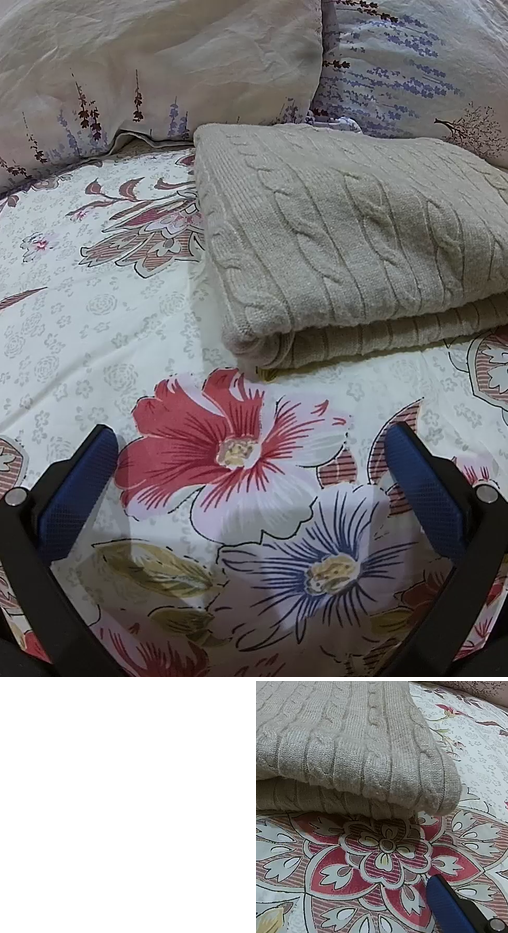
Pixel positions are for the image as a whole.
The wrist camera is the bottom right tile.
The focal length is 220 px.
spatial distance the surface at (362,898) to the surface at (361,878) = 1.0 cm
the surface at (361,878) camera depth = 10.6 cm
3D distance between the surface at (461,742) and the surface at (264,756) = 18.3 cm
